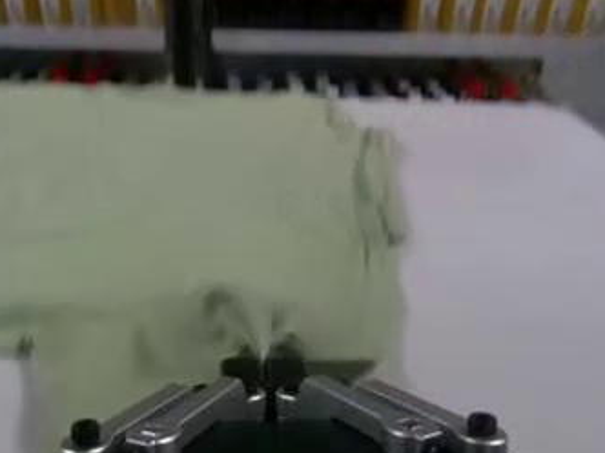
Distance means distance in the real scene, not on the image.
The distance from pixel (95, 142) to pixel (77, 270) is 21.7 centimetres.
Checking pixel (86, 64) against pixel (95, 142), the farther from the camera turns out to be pixel (86, 64).
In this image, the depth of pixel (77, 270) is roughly 35.0 centimetres.
